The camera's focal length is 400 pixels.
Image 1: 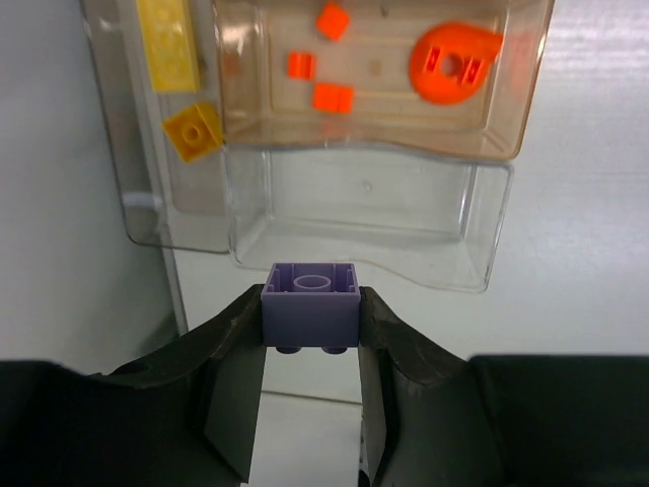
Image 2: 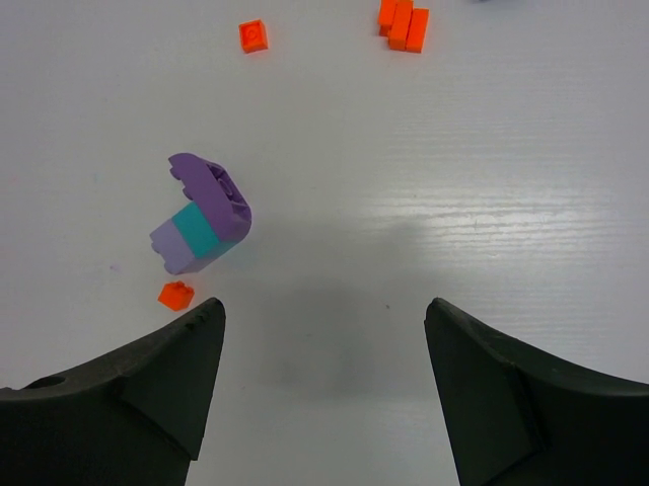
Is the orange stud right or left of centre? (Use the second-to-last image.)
Right

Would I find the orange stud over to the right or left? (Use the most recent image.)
Left

